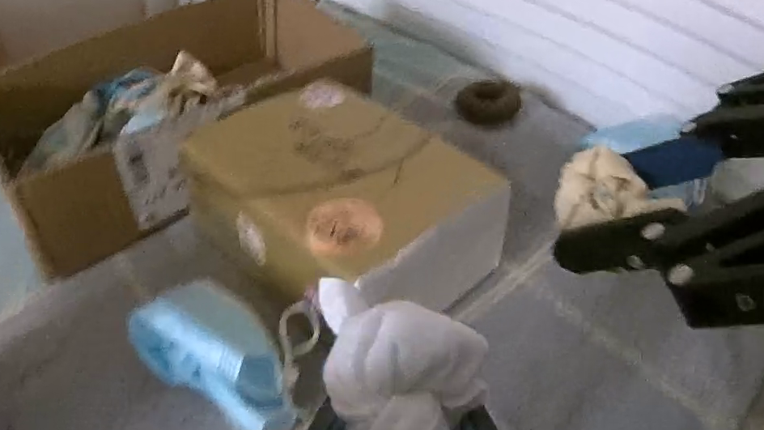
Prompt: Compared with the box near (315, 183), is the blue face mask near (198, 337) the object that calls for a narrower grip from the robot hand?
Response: yes

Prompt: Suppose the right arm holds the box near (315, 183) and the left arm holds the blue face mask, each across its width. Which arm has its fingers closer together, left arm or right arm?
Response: left arm

